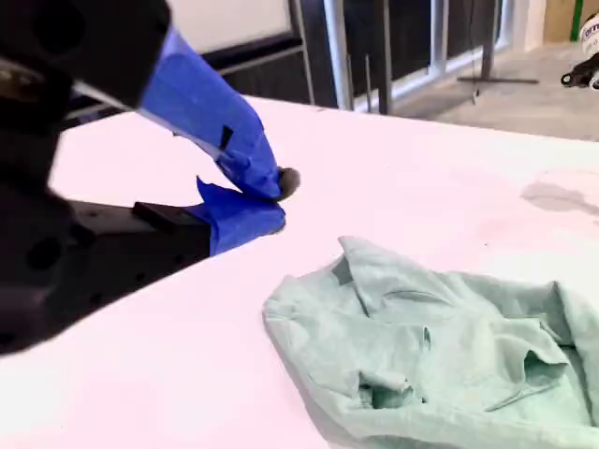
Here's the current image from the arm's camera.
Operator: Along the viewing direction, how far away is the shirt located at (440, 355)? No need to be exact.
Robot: 15 cm
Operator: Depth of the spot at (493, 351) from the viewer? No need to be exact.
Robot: 14 cm
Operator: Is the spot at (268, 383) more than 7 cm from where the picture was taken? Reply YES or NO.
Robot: YES
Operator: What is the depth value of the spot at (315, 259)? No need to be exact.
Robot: 22 cm
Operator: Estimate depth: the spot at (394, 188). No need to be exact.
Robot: 26 cm
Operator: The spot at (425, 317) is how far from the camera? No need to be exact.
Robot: 16 cm
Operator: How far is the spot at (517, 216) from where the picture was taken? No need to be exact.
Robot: 21 cm
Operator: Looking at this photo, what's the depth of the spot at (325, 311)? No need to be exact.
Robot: 18 cm
